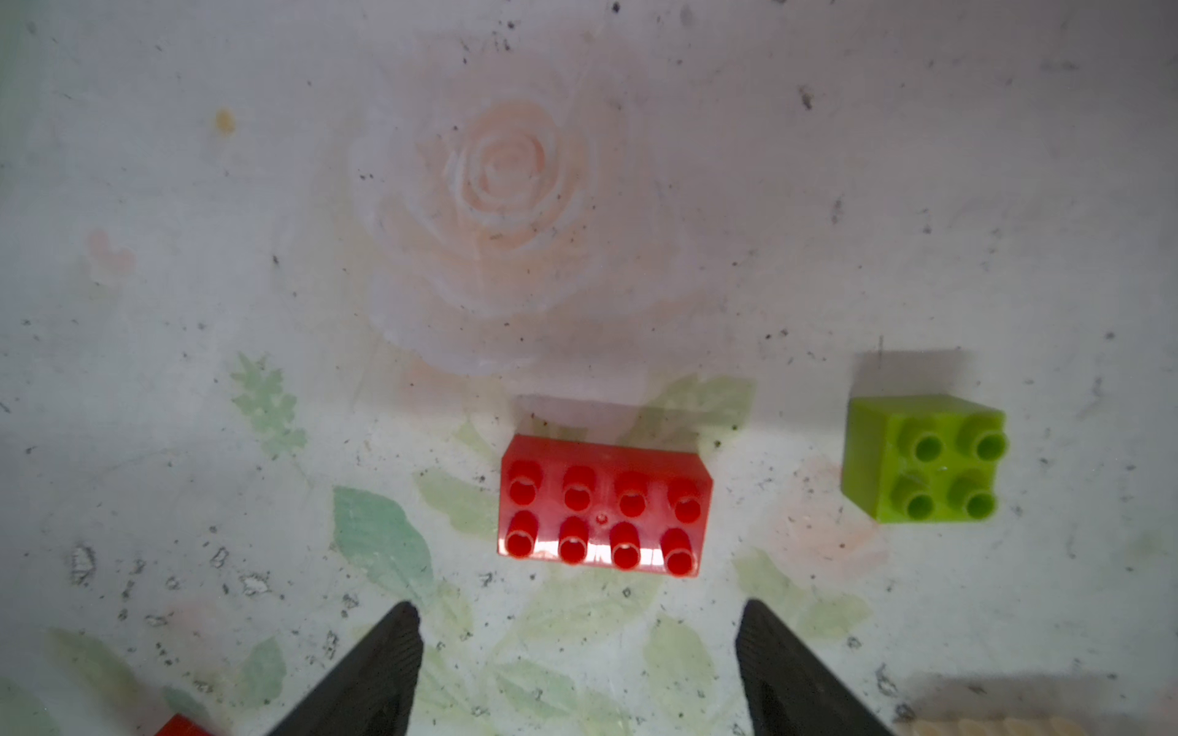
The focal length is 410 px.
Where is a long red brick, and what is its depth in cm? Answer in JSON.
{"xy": [602, 506], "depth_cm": 12.7}
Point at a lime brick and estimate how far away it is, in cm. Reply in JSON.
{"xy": [924, 459], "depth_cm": 11.6}
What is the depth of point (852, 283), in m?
0.128
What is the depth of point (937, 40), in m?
0.113
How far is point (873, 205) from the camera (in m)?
0.123
